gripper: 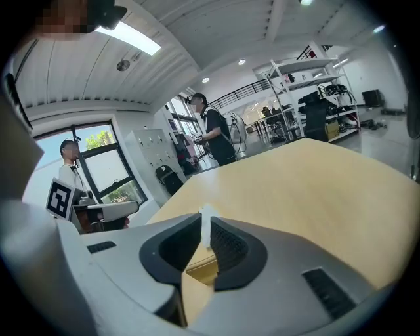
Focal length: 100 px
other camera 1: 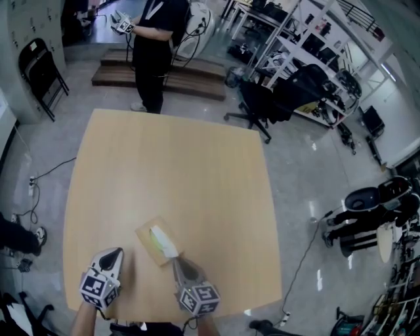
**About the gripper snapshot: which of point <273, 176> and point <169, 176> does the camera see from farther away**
point <169, 176>

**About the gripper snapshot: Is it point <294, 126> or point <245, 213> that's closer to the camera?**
point <245, 213>

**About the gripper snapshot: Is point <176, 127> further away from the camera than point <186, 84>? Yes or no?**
yes

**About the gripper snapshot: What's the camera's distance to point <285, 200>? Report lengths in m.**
0.24 meters

